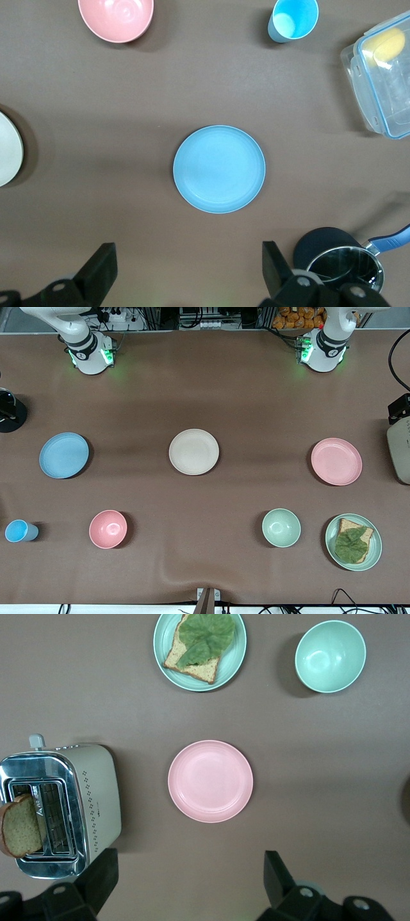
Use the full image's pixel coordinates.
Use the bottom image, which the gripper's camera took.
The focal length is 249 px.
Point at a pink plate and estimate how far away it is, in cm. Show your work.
Pixel: (211, 781)
Edges: (168, 781), (253, 781)
Size in pixels = 253 - 168 = 85 px
Real size ≈ 20.1 cm
Depth = focal length · real size / size in pixels = 249 · 20.1 / 85 = 58.9 cm
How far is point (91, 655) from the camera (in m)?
0.56
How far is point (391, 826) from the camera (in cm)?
58.7
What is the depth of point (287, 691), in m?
0.55
